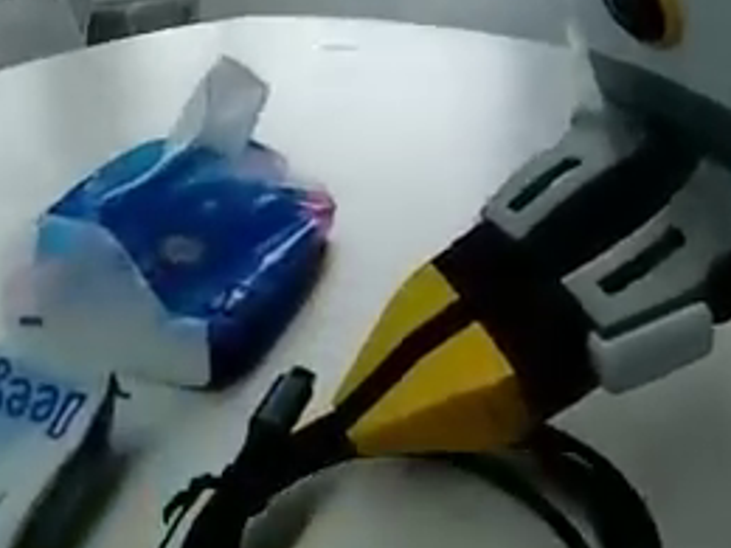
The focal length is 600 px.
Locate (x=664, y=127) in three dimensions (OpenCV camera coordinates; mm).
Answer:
(87, -42, 151)

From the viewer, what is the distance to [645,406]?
0.680ft

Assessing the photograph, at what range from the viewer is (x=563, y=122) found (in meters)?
0.60

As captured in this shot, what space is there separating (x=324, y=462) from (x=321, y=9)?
2194mm

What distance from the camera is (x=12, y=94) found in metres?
0.68

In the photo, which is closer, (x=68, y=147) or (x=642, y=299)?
(x=642, y=299)

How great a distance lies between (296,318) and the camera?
237 mm

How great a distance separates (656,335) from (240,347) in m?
0.14

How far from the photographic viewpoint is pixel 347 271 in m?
0.28

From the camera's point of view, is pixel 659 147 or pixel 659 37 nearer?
pixel 659 37

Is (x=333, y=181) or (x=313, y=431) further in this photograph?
(x=333, y=181)

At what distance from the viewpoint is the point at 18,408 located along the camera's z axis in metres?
0.15

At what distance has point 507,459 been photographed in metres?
0.18

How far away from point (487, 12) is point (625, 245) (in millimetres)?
1978

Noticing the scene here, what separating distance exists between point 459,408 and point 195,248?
13.1cm

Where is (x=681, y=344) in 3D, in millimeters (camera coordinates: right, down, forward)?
(74, 14, 122)

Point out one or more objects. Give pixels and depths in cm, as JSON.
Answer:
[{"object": "blue tissue pack", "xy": [181, 251], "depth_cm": 22.1}, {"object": "white round table", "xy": [504, 155], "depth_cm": 46.2}]

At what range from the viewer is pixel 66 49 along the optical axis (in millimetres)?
1499
